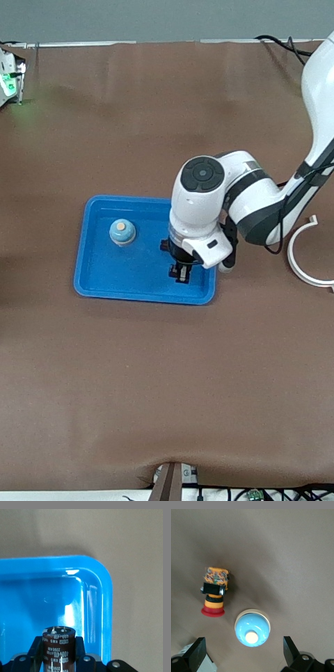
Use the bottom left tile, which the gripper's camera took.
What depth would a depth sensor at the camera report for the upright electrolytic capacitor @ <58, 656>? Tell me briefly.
Estimated at 13.4 centimetres.
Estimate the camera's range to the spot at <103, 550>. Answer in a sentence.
That's 20.1 centimetres.
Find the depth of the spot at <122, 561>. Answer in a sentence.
The camera is 21.0 centimetres from the spot at <122, 561>.
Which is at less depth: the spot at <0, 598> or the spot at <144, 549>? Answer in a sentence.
The spot at <0, 598> is nearer the lens.
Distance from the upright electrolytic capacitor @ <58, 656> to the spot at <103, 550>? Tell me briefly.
Looks like 12.9 centimetres.
